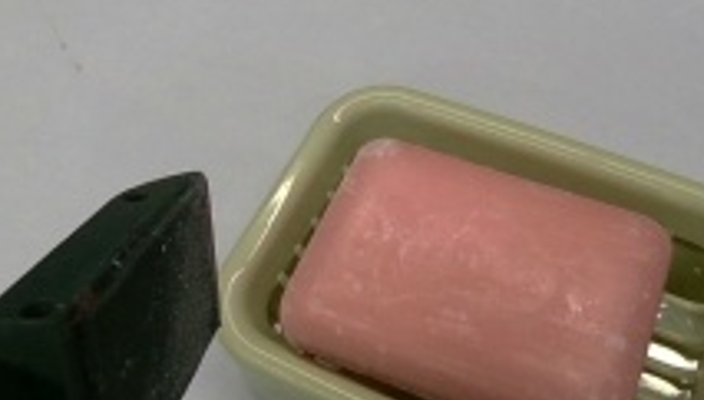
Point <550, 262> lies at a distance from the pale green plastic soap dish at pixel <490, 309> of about 1.7 cm.
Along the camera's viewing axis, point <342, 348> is 15.6 cm out.
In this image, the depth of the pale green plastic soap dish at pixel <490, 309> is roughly 14.8 cm.
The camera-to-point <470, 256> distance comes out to 15.4 cm.
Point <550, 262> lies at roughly 15.0 cm from the camera.
